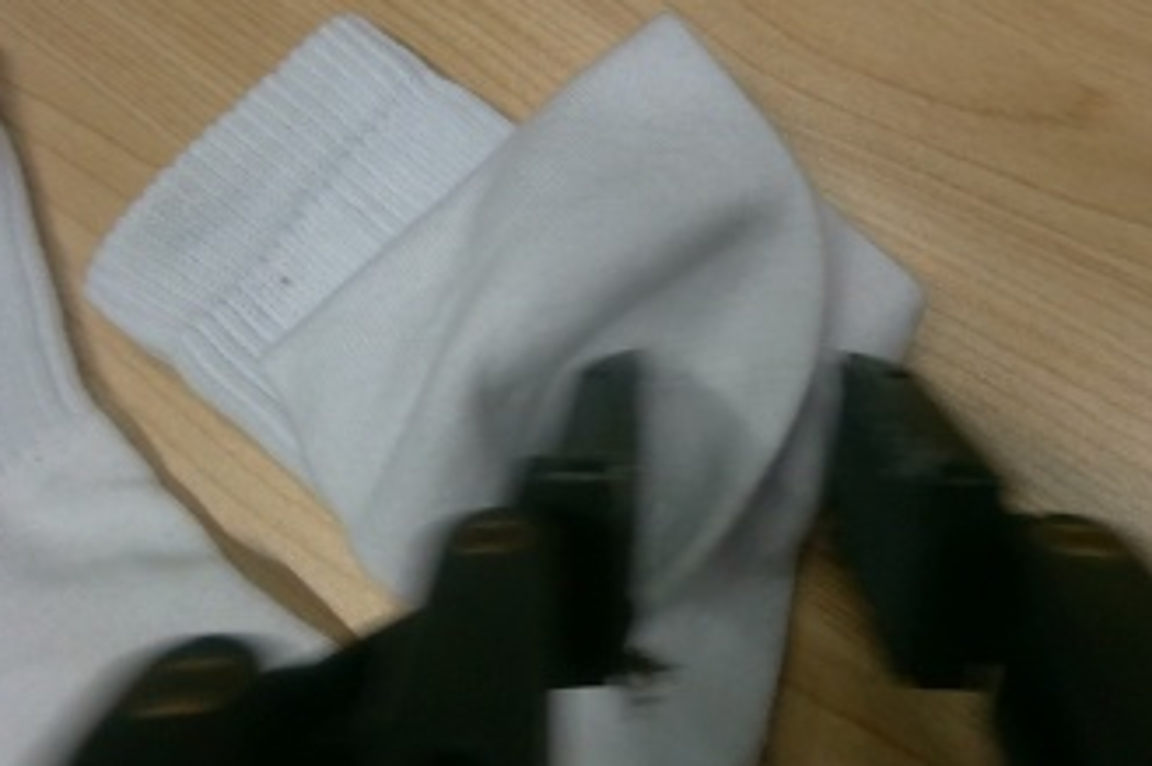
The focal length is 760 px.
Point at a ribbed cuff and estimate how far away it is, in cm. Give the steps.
Location: (358, 134)
Edge pixels: (181, 369), (404, 50)
Size in the image = sqrt((404 - 181)^2 + (369 - 50)^2) = 389 px
Real size ≈ 7.2 cm
Depth = focal length * real size / size in the image = 760 * 7.2 / 389 = 14.1 cm
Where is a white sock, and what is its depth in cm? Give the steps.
Location: (383, 316)
Edge pixels: (370, 561), (793, 163)
Size in the image = sqrt((793 - 370)^2 + (561 - 163)^2) = 581 px
Real size ≈ 7.7 cm
Depth = focal length * real size / size in the image = 760 * 7.7 / 581 = 10.1 cm
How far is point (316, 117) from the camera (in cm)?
14.3
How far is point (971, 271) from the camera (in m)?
0.121
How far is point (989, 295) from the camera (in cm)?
12.0
